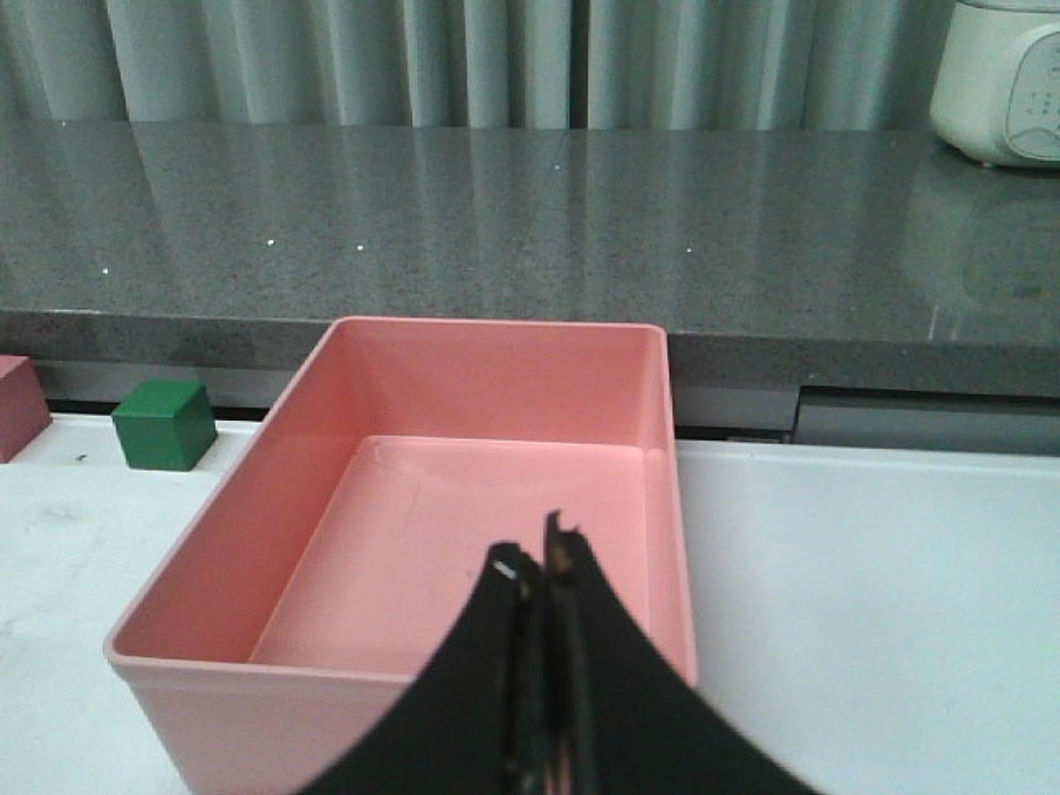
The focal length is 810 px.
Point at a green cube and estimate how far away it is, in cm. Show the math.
Pixel: (163, 423)
Edge pixels: (163, 381), (163, 469)
Size in pixels = 469 - 381 = 88 px
True size: about 6.6 cm
Distance = focal length * true size / size in pixels = 810 * 6.6 / 88 = 60.8 cm
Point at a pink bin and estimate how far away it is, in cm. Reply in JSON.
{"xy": [421, 443], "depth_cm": 62.8}
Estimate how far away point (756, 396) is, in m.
0.620
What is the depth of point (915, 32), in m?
1.055
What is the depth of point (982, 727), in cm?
41.2
